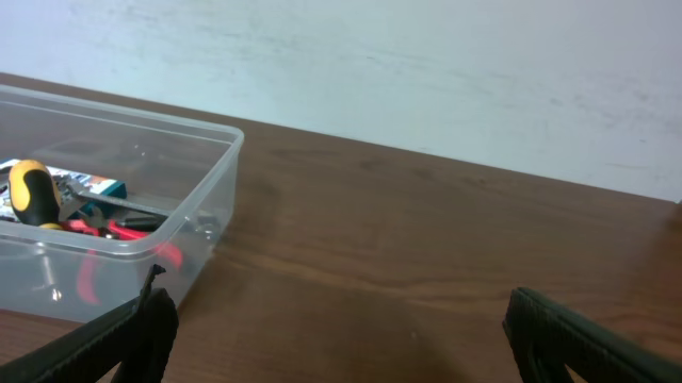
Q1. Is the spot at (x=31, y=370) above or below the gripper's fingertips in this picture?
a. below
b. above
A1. a

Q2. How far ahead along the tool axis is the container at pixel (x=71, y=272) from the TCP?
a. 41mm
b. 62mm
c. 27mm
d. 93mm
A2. d

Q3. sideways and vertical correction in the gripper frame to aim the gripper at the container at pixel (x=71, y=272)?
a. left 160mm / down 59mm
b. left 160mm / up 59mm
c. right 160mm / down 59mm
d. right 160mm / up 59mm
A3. a

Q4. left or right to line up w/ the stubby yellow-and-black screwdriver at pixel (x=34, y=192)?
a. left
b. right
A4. a

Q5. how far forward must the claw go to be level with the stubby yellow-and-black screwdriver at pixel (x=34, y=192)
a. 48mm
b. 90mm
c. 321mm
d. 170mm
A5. d

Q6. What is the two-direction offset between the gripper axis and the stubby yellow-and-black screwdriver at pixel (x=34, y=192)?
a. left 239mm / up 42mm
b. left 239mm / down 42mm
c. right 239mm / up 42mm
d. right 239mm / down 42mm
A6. b

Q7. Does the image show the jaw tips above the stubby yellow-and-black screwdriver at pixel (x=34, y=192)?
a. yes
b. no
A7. b

